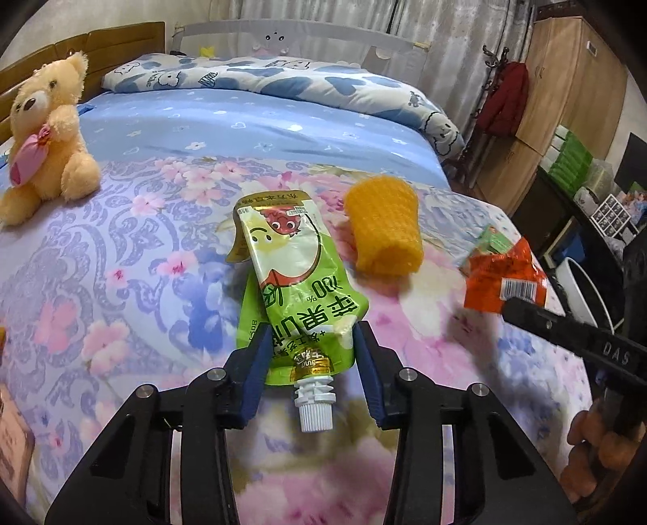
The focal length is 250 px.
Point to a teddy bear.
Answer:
(44, 137)

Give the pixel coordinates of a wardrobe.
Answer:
(566, 80)

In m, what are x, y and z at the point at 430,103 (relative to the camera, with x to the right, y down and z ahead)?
(0.475, -0.647, 0.755)

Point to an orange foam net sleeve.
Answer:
(385, 225)

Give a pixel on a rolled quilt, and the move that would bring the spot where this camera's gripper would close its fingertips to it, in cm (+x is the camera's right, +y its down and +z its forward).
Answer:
(283, 80), offset (-11.0, -76.6, 65.7)

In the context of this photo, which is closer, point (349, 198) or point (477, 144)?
point (349, 198)

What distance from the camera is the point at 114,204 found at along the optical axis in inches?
8.06

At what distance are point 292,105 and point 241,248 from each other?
77.4cm

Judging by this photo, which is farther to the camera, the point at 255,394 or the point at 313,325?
the point at 313,325

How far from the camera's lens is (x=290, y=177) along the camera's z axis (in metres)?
0.28

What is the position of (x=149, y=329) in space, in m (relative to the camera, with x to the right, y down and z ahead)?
(-0.107, 0.042, 0.136)

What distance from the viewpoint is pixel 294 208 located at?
0.498 feet

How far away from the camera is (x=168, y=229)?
7.67 inches

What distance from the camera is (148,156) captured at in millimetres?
370

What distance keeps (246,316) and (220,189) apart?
16.4 centimetres

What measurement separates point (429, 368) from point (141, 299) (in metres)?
0.21

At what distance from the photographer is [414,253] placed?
17.3 centimetres

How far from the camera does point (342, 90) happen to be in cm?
74.5

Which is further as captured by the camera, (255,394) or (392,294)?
(392,294)

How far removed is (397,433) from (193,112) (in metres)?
0.83

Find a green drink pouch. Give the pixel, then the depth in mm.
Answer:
[294, 283], 128 mm

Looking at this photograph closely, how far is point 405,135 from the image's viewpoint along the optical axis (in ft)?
2.15
